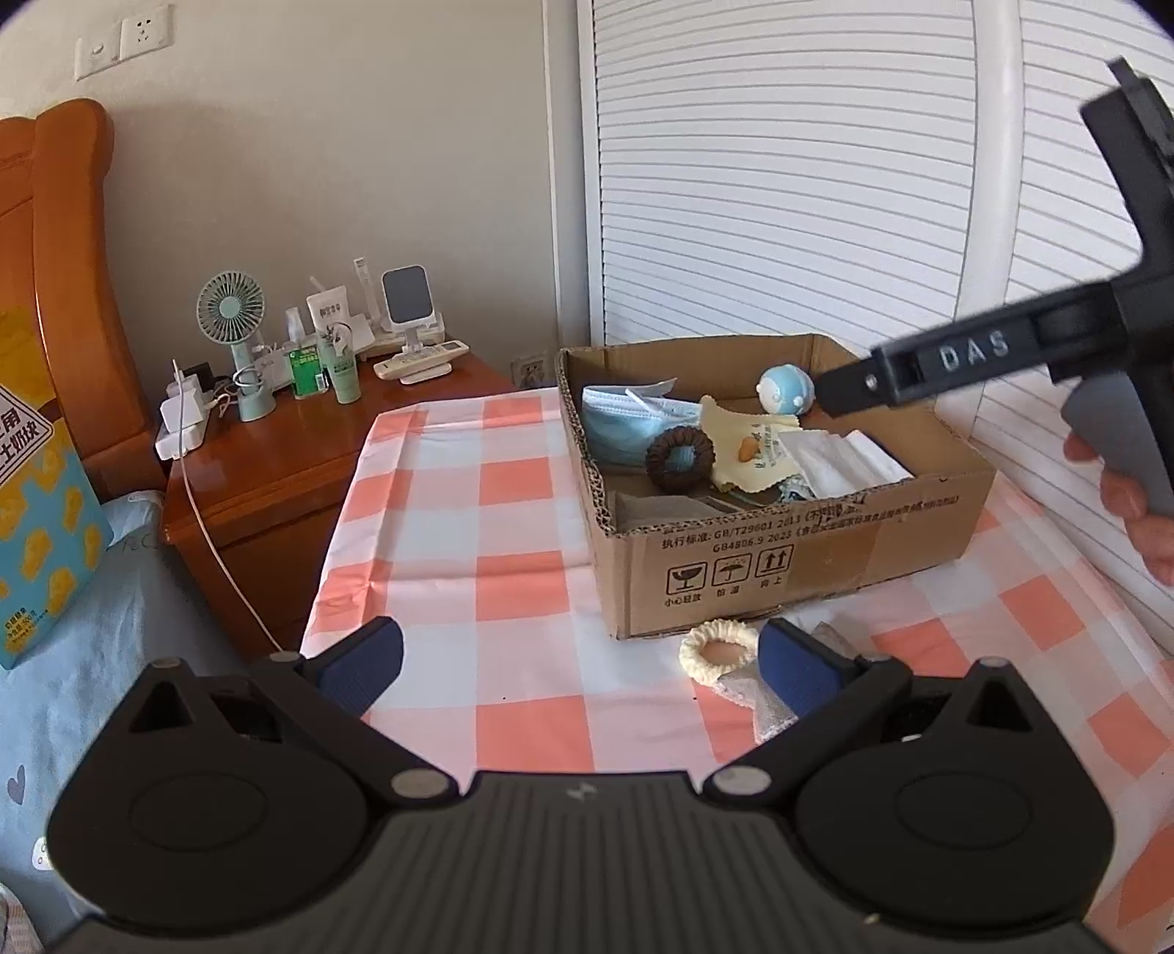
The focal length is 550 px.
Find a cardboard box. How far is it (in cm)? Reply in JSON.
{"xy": [670, 577], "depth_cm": 26.2}
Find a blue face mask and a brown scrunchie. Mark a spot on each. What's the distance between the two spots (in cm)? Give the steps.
Blue face mask: at (621, 419), depth ≈ 37.0 cm
Brown scrunchie: at (674, 481), depth ≈ 35.8 cm
Difference across the image ≈ 5.5 cm
Depth difference = 37.0 − 35.8 = 1.2 cm
Distance = √(difference across the image² + depth difference²) = √(5.5² + 1.2²) = 5.6 cm
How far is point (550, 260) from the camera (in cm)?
103.7
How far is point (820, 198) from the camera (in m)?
0.559
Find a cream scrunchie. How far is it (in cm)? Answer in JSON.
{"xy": [719, 630], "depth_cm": 27.8}
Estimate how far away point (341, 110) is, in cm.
67.9
